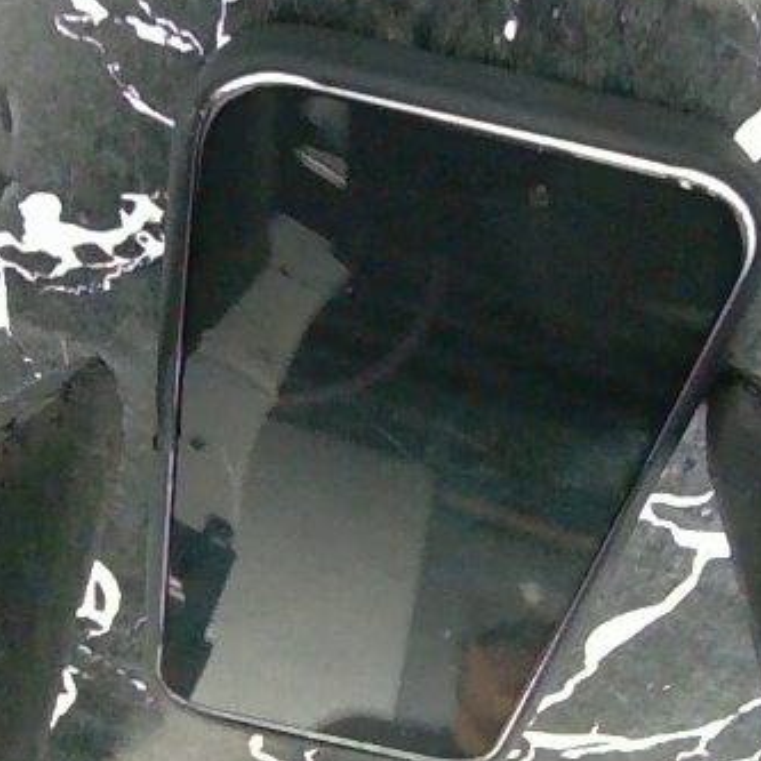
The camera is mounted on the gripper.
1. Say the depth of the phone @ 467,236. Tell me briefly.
Maybe 0.125 meters.
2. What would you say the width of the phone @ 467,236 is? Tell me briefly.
Maybe 0.075 meters.
